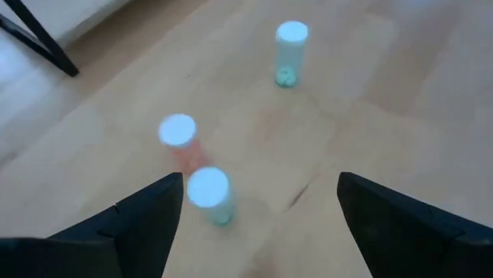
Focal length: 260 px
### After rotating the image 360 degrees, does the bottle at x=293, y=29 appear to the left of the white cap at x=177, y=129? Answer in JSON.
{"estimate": "no"}

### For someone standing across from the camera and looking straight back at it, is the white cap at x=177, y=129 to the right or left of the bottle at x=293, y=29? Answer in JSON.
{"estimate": "right"}

